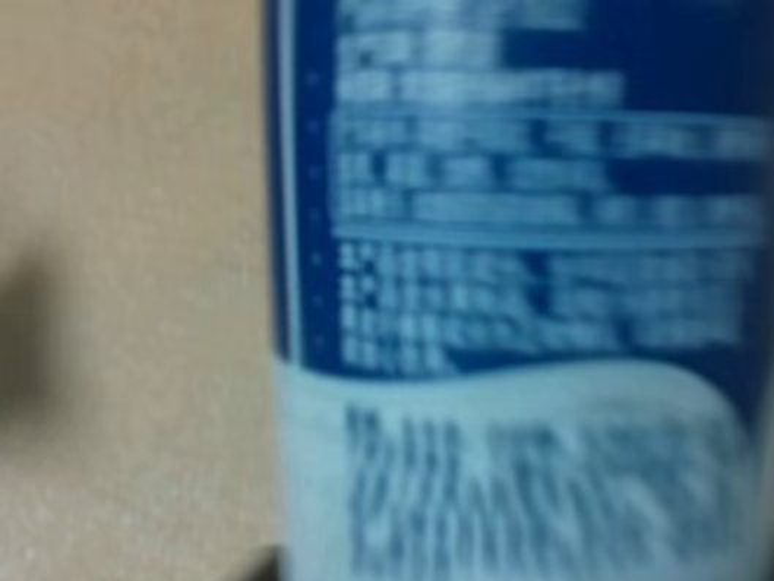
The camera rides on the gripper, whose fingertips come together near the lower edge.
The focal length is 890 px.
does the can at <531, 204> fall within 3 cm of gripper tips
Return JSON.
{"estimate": false}
